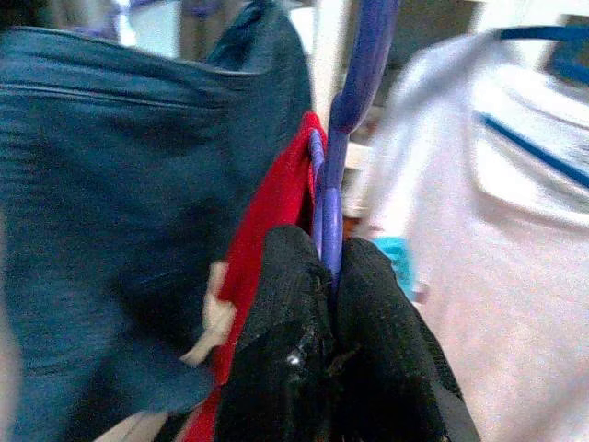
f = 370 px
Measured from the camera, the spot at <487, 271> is 0.293 m away.
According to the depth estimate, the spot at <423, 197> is 0.350 m from the camera.
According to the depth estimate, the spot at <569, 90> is 0.240 m from the camera.
